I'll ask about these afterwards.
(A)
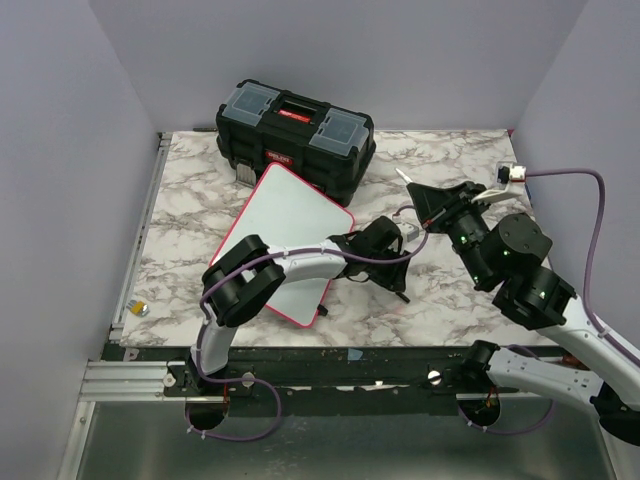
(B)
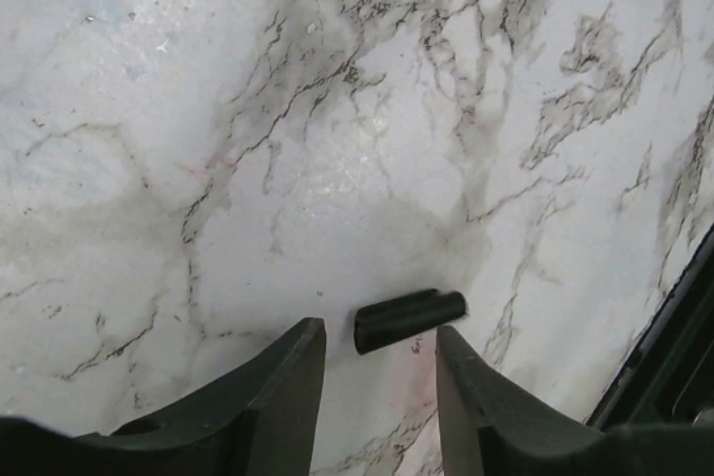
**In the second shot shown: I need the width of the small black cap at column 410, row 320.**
About 0.6 inches.

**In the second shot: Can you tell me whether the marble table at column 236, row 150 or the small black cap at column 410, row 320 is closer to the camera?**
The marble table.

